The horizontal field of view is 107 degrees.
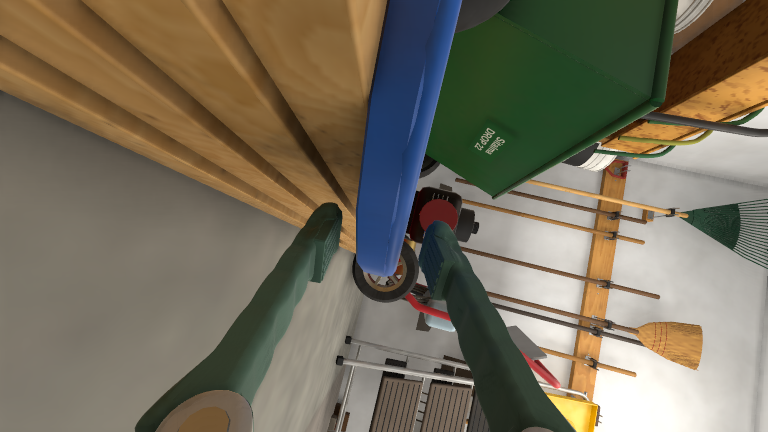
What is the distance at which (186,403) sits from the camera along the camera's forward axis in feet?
0.20

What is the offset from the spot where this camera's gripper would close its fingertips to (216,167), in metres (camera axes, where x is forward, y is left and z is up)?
(0.023, 0.115, 0.047)

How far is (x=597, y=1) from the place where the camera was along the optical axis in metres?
0.38

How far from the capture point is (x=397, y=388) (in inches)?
55.70

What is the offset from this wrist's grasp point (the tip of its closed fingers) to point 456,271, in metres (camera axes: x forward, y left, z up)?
(-0.038, -0.036, -0.014)

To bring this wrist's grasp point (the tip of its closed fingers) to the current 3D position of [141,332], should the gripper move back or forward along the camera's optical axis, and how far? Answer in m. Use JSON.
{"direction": "forward", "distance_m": 0.041}

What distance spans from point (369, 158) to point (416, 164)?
19 mm

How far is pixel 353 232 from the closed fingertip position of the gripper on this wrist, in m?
0.33

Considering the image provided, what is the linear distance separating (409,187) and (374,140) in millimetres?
24

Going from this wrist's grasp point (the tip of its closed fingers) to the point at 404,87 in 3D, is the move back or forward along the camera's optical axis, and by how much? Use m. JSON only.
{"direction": "back", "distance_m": 0.078}

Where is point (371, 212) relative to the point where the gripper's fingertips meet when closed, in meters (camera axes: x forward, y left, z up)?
(-0.051, 0.004, 0.015)

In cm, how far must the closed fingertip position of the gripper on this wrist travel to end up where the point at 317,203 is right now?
14.3

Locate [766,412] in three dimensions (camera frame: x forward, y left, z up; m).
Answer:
(1.765, -2.361, -1.213)

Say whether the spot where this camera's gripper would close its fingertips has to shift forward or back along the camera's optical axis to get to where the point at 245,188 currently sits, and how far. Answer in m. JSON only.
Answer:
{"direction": "forward", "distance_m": 0.063}

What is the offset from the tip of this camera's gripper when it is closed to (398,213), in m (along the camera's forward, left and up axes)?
(-0.051, -0.008, 0.014)

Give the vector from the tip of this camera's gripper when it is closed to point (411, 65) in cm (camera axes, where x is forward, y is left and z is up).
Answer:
(-8.0, -1.1, 6.4)

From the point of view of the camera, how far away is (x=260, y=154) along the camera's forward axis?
0.17 m

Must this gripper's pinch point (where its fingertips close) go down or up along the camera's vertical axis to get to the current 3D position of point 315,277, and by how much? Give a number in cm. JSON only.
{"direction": "down", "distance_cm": 1.8}

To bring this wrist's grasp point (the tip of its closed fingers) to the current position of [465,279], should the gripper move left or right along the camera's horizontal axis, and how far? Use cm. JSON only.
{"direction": "right", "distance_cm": 3.8}

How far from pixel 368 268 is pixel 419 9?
135 millimetres
